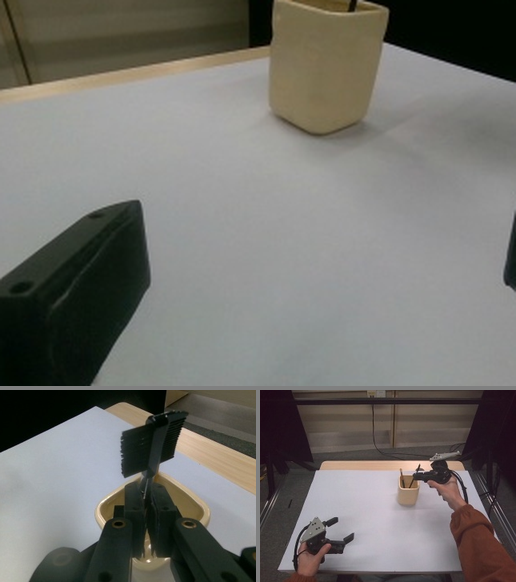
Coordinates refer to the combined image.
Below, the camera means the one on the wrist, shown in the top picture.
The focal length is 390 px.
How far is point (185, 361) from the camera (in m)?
0.174
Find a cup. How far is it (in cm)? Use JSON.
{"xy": [325, 59], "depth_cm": 32.1}
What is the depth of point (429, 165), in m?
0.341
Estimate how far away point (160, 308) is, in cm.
19.6
